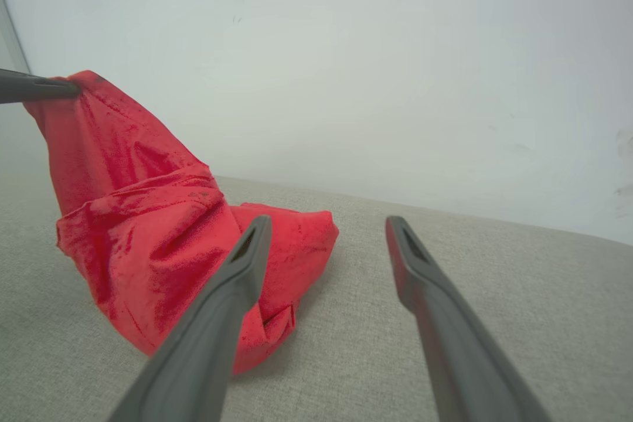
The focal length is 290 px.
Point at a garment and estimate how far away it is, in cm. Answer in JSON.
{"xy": [145, 235], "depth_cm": 17.8}
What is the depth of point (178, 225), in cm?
18.2
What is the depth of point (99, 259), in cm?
18.4
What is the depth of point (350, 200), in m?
0.42
